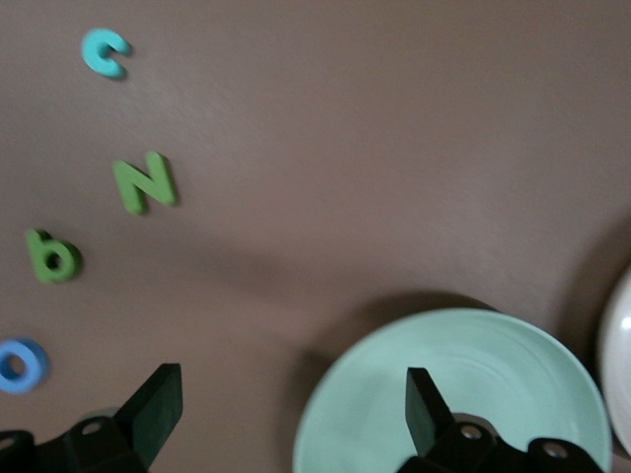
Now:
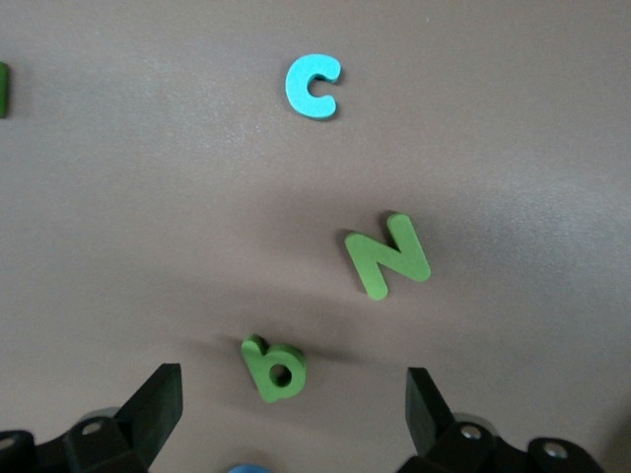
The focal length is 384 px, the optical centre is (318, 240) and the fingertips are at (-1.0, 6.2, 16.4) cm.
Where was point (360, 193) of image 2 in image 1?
[132, 134]
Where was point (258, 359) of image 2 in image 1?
[37, 245]
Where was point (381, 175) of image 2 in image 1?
[150, 124]
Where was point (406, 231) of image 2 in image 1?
[157, 165]
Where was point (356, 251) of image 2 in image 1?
[120, 175]
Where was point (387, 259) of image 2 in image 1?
[141, 183]
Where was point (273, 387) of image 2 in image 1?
[47, 270]
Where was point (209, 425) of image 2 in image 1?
out of view
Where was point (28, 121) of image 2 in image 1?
out of view
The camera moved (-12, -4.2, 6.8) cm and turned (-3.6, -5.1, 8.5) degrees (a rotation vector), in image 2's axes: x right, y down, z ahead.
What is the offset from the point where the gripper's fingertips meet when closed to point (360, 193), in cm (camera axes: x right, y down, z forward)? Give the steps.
In image 1: (132, 134)
Lens distortion: small
With the camera's turn undone = (132, 134) rotated by (3.6, 5.1, -8.5) degrees = (155, 138)
Parallax in x = 155 - 360 = -205 px
Pixels from centre = 155 - 318 = -163 px
Depth = (focal length × move right - pixels from centre × move ahead) / parallax = (384 × (-12) - (-163) × 6.8) / (-205) = (-4608 - (-1108.4)) / (-205) = -3499.6 / (-205) = 17.1 cm
Right of the camera = (x - centre x) × depth / focal length = (360 - 318) × 17.1 / 384 = 1.9 cm
Down from the camera = (y - centre y) × depth / focal length = (193 - 240) × 17.1 / 384 = -2.1 cm
From the fingertips = (right, down, depth) - fingertips = (1.9, -2.1, 17.1) - (-1.0, 6.2, 16.4) = (2.9, -8.3, 0.7) cm
Would closing now pinch that exact spot? no
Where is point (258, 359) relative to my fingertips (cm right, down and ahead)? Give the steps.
In image 1: (37, 245)
Lens distortion: small
With the camera's turn undone = (37, 245) rotated by (3.6, 5.1, -8.5) degrees = (89, 258)
Parallax in x = 89 - 258 = -169 px
Pixels from centre = 89 - 318 = -229 px
Depth = (focal length × move right - pixels from centre × move ahead) / parallax = (384 × (-12) - (-229) × 6.8) / (-169) = (-4608 - (-1557.2)) / (-169) = -3050.8 / (-169) = 18.1 cm
Right of the camera = (x - centre x) × depth / focal length = (258 - 318) × 18.1 / 384 = -2.8 cm
Down from the camera = (y - centre y) × depth / focal length = (359 - 240) × 18.1 / 384 = 5.6 cm
From the fingertips = (right, down, depth) - fingertips = (-2.8, 5.6, 18.1) - (-1.0, 6.2, 16.4) = (-1.8, -0.6, 1.7) cm
Would closing now pinch that exact spot? no
